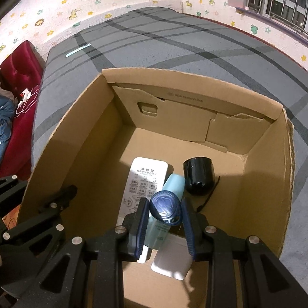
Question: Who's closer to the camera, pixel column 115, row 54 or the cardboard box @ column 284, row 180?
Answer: the cardboard box @ column 284, row 180

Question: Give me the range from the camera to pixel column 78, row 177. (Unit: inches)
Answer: 6.7 in

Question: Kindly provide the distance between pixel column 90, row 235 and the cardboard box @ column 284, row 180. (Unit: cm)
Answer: 23.6 cm

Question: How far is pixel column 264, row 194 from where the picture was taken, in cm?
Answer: 10.4 cm

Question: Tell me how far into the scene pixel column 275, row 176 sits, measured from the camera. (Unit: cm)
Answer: 9.4 cm

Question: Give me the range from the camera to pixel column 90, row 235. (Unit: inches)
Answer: 6.8 in

